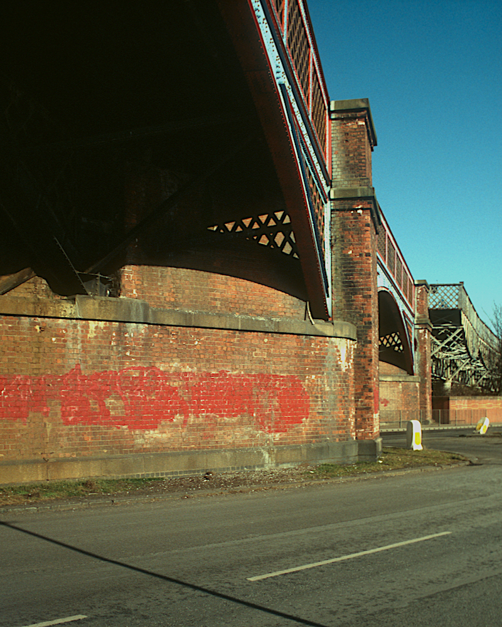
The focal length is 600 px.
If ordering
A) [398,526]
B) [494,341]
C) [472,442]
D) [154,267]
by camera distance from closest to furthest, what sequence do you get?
[398,526] < [154,267] < [472,442] < [494,341]

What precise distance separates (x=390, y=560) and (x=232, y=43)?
6.45 m

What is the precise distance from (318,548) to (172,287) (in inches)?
277

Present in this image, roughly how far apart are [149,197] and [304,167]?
3.17 metres

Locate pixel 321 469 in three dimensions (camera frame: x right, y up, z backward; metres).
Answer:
(1.48, -3.29, -12.72)

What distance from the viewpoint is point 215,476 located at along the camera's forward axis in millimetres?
11523

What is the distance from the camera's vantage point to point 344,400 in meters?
14.1

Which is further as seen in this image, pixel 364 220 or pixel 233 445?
pixel 364 220

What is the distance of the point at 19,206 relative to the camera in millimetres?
9266

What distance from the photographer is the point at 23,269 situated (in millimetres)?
10219

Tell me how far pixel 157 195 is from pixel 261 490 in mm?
6002

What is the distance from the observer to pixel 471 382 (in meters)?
49.9

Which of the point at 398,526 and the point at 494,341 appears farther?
the point at 494,341

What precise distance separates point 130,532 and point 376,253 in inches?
463

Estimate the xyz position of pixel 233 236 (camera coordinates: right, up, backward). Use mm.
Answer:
(-355, 1579, -12430)

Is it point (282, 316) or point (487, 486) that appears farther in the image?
point (282, 316)

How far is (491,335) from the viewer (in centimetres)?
5203

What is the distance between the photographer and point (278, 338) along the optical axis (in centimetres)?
1321

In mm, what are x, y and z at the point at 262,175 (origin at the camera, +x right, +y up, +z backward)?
(244, 2896, -12719)

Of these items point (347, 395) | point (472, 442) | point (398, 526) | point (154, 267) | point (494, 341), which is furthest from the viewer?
point (494, 341)

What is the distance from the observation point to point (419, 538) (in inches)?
261

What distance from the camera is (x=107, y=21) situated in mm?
8297

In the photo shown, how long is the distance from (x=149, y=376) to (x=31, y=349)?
7.16 feet
